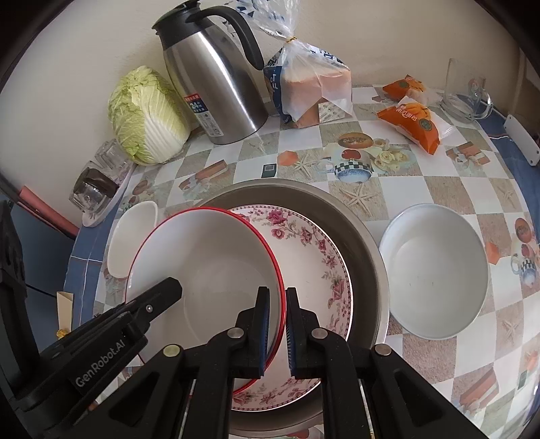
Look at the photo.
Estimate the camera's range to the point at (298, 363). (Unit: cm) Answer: about 6.3 centimetres
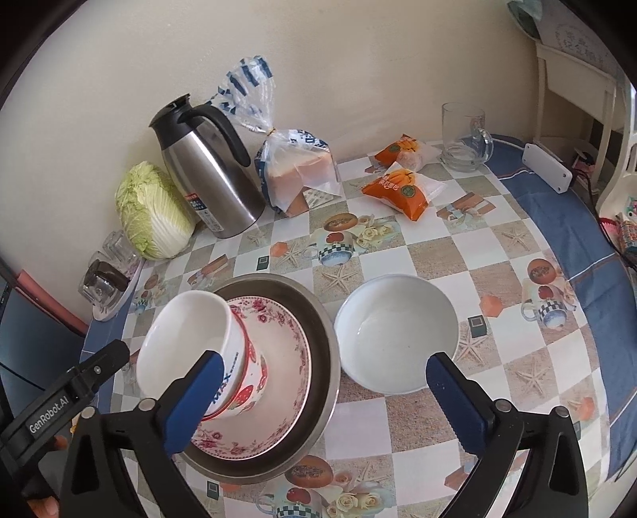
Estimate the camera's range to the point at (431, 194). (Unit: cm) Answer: about 31.9 centimetres
